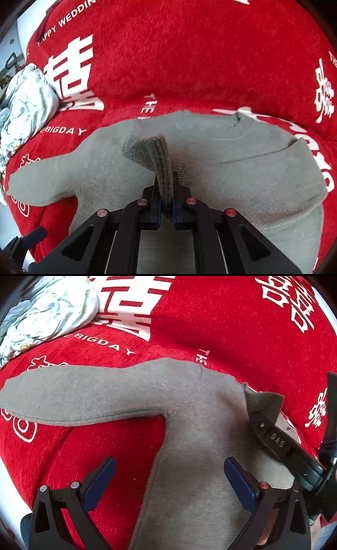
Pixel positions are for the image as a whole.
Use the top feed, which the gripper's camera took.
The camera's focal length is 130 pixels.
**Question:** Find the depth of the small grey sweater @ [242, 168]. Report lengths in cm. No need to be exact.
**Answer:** 17

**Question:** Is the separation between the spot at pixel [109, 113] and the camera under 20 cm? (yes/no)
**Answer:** No

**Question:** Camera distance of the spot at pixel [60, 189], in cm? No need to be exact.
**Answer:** 16

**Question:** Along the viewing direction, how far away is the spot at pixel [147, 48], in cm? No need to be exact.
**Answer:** 22

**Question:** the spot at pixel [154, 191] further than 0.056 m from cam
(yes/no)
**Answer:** Yes

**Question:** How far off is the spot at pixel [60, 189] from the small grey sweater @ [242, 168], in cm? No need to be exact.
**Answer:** 30

